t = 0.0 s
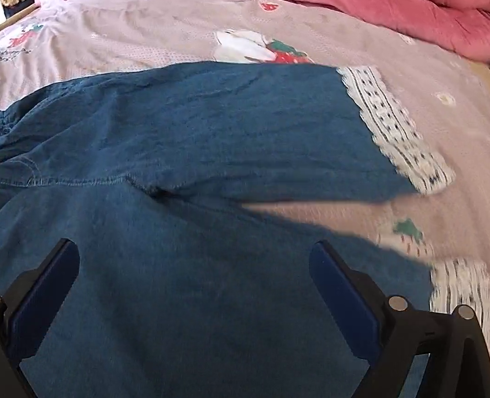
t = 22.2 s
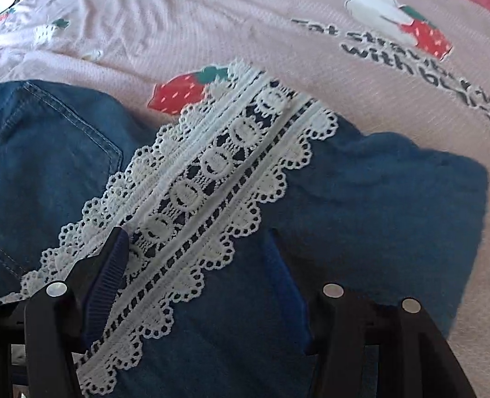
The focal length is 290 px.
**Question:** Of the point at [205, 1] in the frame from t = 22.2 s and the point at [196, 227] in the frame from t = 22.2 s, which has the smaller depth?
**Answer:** The point at [196, 227] in the frame from t = 22.2 s.

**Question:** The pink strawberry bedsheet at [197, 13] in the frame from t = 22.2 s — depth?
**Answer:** Approximately 10.6in.

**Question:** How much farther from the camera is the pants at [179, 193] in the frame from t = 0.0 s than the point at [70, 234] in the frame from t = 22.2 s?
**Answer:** 2.5in.

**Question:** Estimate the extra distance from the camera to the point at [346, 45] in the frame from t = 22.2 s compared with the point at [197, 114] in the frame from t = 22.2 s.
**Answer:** Approximately 3.5in.

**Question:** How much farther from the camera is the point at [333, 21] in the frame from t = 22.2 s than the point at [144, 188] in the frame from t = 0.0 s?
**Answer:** 2.3in.

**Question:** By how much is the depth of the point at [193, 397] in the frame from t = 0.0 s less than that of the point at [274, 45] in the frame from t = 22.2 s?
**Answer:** 4.2in.

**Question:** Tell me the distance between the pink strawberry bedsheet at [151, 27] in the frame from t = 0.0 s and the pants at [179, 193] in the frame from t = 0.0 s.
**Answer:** Approximately 14.9in.

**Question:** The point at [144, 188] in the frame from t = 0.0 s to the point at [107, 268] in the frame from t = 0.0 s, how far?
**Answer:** Approximately 2.5in.

